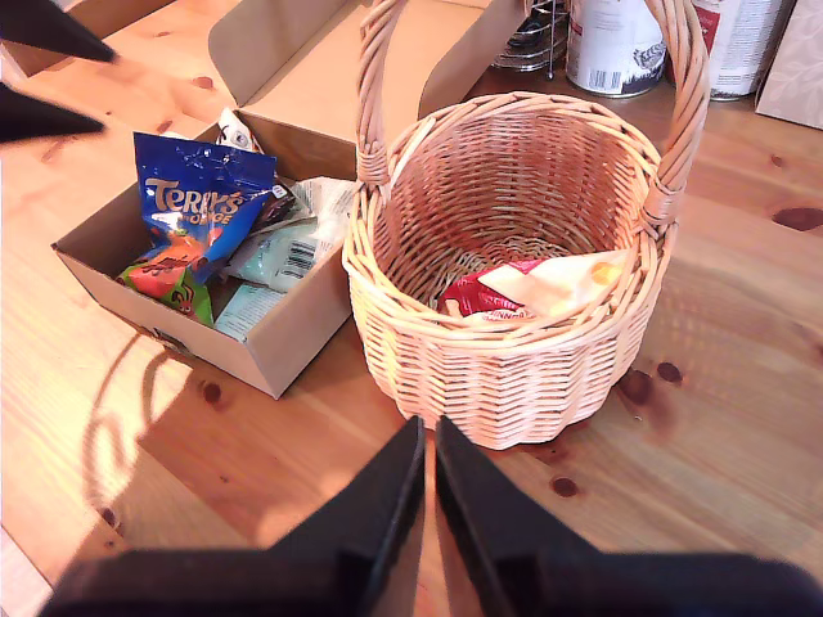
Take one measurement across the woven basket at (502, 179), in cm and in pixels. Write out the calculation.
True span ≈ 17.5 cm
Edges: (355, 205), (675, 231)
Span in pixels = √((675 − 355)² + (231 − 205)²) = 321 px
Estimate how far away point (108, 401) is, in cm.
41.7
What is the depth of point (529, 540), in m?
0.080
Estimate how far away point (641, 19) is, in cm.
52.2
